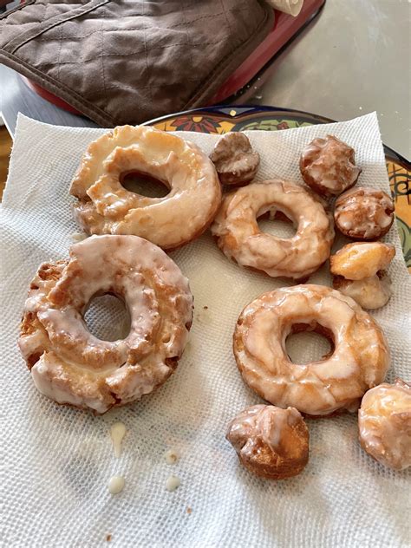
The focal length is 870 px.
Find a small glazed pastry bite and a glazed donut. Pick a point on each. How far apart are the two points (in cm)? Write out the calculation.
Small glazed pastry bite: pixel (270, 440), depth ≈ 40.8 cm
Glazed donut: pixel (95, 357), depth ≈ 42.7 cm
Difference across the image ≈ 9.2 cm
Depth difference = 42.7 - 40.8 = 1.9 cm
Total distance = sqrt(difference across the image^2 + depth difference^2) = sqrt(9.2^2 + 1.9^2) = 9.4 cm
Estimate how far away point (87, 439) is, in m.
0.428
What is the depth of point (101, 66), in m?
0.596
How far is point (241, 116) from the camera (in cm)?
55.0
